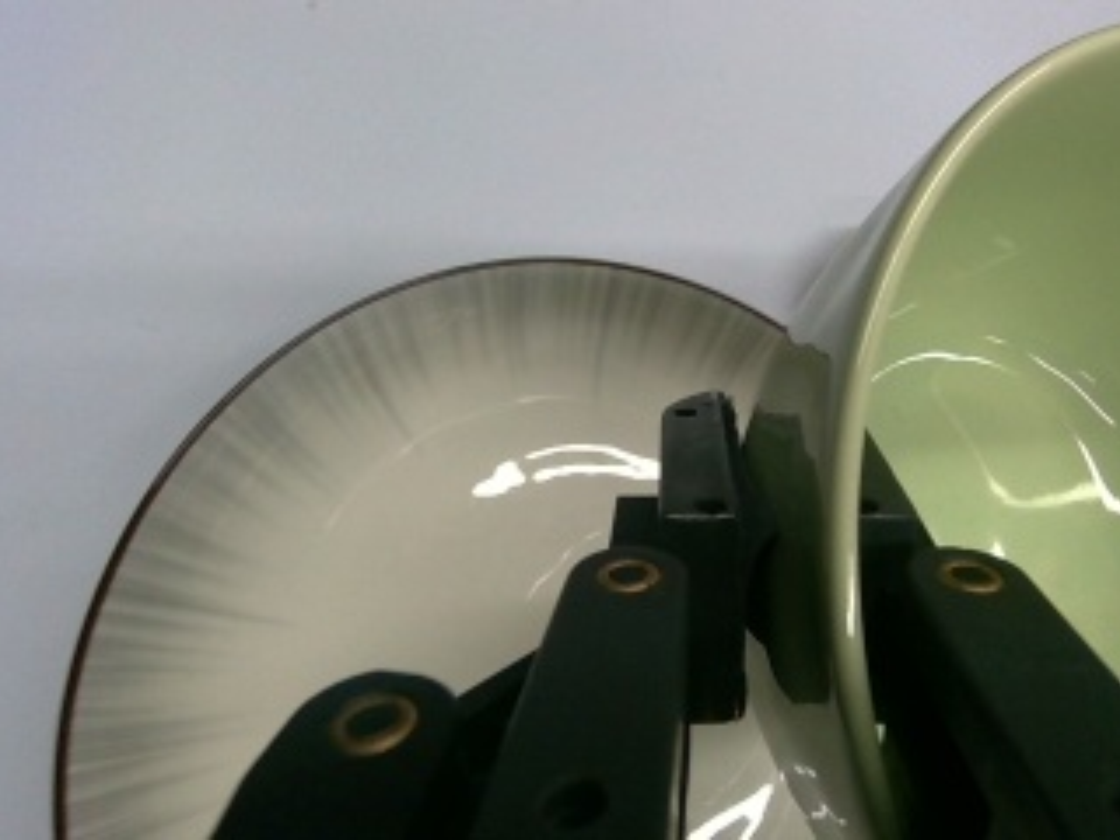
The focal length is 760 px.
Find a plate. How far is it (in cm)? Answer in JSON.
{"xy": [372, 516], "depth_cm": 16.4}
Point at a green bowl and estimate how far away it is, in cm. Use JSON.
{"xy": [1107, 323], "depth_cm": 12.0}
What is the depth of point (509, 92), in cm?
22.0
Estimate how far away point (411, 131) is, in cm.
20.5
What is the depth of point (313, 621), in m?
0.155
